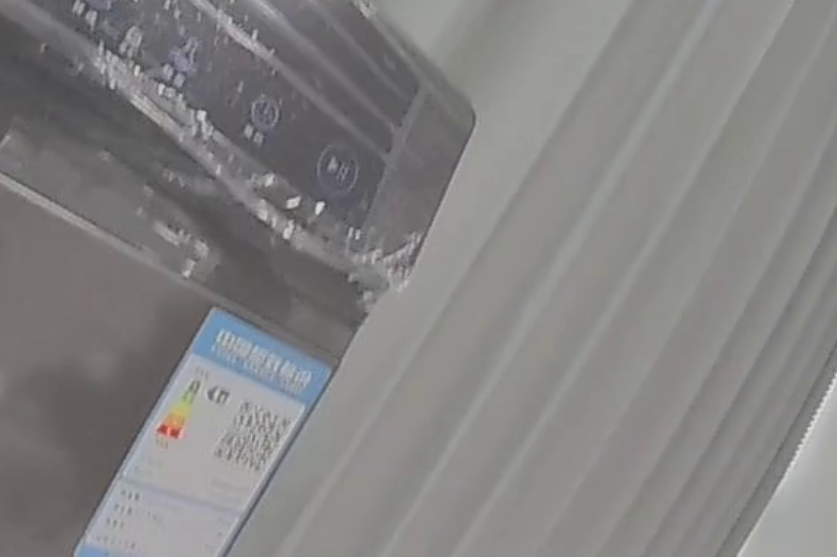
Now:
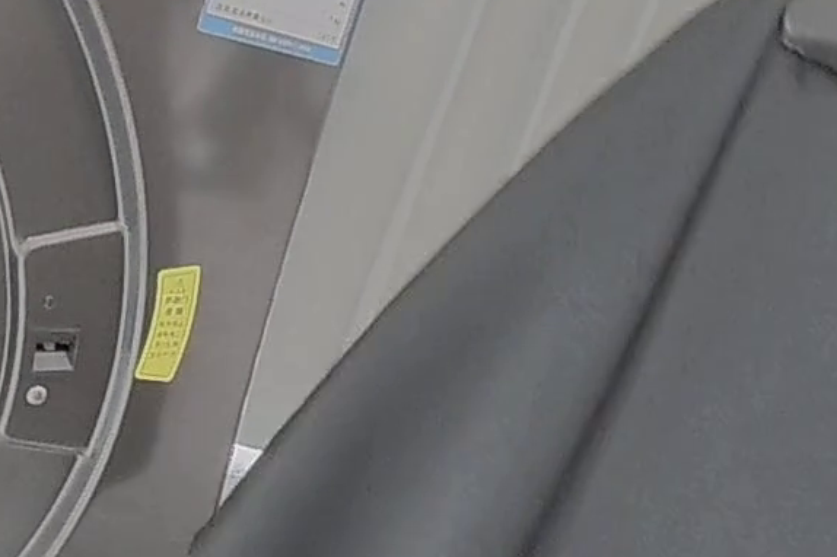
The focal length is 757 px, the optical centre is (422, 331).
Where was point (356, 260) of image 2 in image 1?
out of view
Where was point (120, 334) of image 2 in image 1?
out of view
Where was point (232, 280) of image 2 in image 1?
out of view
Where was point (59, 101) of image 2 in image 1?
out of view
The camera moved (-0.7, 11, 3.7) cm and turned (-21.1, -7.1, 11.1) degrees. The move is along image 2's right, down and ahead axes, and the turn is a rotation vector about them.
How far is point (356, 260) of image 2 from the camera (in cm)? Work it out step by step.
Same point in image 1: out of view, so can't triangulate
Estimated depth ≈ 96.7 cm
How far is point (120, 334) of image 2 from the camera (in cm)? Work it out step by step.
Same point in image 1: out of view, so can't triangulate
Estimated depth ≈ 30.3 cm
